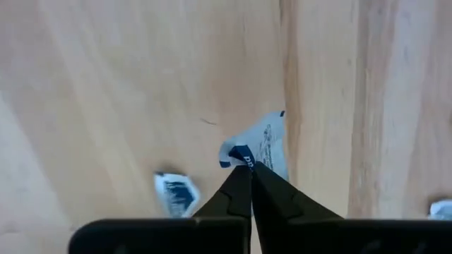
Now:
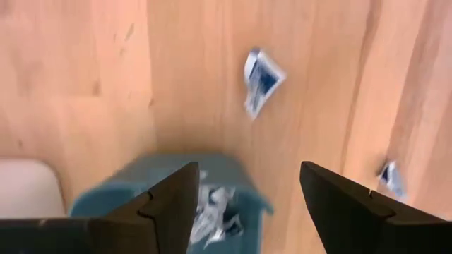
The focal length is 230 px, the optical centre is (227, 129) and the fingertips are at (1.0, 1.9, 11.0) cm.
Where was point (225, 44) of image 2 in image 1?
[128, 167]
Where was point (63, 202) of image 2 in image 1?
out of view
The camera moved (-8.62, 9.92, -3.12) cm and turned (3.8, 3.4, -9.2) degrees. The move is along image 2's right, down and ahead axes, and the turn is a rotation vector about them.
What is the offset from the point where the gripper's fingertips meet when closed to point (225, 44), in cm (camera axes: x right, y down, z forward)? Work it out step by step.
In image 1: (128, 167)
Lens distortion: small
Without the rotation = (128, 167) rotated by (-3.8, -3.4, 9.2) degrees = (104, 166)
Disparity in y = 166 - 44 = 122 px
Pixels from centre = 166 - 129 = 37 px
Depth = (focal length * move down - pixels from centre * move ahead) / disparity = (230 * 9.92 - 37 * (-3.12)) / 122 = (2281.6 - (-115.44)) / 122 = 2397.04 / 122 = 19.6 cm
Right of the camera = (x - centre x) * depth / focal length = (225 - 227) * 19.6 / 230 = -0.2 cm
Down from the camera = (y - centre y) * depth / focal length = (44 - 129) * 19.6 / 230 = -7.2 cm
From the fingertips = (right, down, depth) - fingertips = (-0.2, -7.2, 19.6) - (1.0, 1.9, 11.0) = (-1.2, -9.1, 8.6) cm
Between the fingers? no
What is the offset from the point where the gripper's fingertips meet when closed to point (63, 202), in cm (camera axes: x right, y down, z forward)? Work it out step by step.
In image 1: out of view, so can't triangulate
Depth by eye: about 24.4 cm
Right of the camera: about -17.7 cm
Down from the camera: about 7.9 cm
From the fingertips = (right, down, depth) - fingertips = (-17.7, 7.9, 24.4) - (1.0, 1.9, 11.0) = (-18.7, 6.0, 13.4) cm
Between the fingers? no
